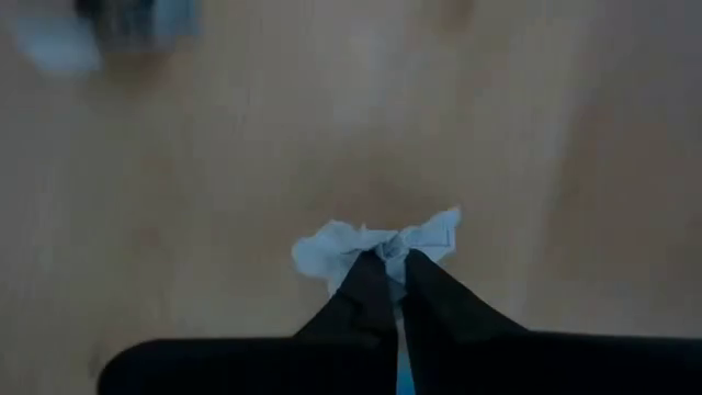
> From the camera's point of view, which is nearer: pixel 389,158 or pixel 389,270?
Pixel 389,270
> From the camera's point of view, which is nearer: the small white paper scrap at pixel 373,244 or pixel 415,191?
The small white paper scrap at pixel 373,244
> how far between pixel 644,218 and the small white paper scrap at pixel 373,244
145 mm
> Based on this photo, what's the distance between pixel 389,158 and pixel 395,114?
21 mm
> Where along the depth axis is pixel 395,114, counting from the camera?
165 mm
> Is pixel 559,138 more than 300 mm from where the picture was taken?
No
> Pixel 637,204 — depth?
163 mm
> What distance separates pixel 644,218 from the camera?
163 mm
